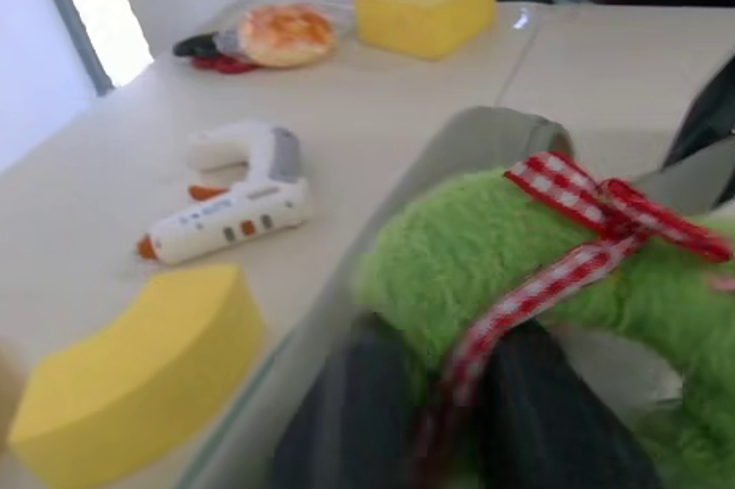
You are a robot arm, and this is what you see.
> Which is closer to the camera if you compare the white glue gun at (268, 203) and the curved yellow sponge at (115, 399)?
the curved yellow sponge
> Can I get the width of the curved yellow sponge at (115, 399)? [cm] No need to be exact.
7 cm
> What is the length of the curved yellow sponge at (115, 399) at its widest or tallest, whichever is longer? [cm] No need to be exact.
13 cm
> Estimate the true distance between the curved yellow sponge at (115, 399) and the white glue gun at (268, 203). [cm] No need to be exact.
17 cm
